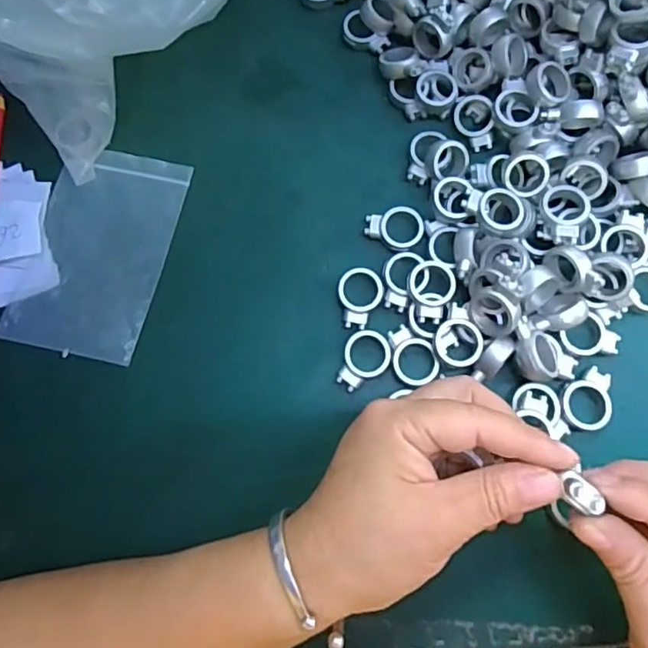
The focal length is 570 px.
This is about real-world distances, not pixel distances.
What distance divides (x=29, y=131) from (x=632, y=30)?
0.360 meters

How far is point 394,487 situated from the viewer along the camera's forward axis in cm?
23.7

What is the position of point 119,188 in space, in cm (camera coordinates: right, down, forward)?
(-12.6, -8.6, 34.7)

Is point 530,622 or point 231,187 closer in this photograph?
point 530,622

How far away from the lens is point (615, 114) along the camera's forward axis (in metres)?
0.303

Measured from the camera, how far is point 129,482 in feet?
1.105

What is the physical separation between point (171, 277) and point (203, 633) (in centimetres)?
17.9

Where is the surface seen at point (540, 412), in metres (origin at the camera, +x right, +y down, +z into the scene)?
(0.112, 0.043, 0.302)

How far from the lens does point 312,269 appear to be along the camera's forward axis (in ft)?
1.111

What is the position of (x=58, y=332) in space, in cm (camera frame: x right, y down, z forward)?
(-15.1, 0.2, 33.6)

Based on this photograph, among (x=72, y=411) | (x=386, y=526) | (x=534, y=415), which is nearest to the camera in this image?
(x=386, y=526)

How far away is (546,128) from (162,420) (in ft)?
0.900

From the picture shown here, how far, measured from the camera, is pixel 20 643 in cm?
25.5

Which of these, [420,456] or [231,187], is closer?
[420,456]

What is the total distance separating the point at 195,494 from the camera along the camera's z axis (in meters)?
0.332

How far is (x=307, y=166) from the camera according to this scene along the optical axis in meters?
0.351

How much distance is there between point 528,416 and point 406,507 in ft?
0.337

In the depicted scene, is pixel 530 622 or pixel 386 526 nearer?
pixel 386 526

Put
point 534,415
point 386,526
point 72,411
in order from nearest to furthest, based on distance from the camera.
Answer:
point 386,526 → point 534,415 → point 72,411

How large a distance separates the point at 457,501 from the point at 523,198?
0.566 ft

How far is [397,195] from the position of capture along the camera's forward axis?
340 millimetres

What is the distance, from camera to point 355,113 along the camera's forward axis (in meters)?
0.353

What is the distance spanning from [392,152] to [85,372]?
22.2 centimetres
